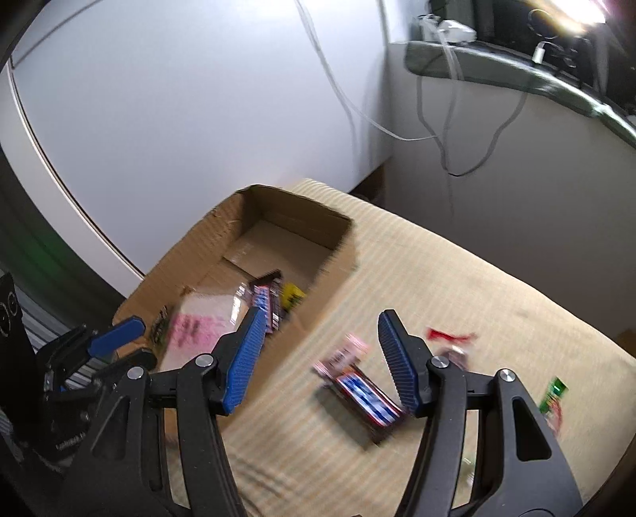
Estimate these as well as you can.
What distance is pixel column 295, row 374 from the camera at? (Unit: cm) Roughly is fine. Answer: 20 cm.
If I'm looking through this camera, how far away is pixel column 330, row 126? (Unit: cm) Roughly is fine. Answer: That's 41 cm.
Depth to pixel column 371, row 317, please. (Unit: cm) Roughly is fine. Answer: Estimated at 22 cm.
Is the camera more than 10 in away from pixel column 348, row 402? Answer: no
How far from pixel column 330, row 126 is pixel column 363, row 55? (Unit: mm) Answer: approx 177 mm
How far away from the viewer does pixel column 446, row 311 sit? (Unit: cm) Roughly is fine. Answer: I'd say 21 cm.
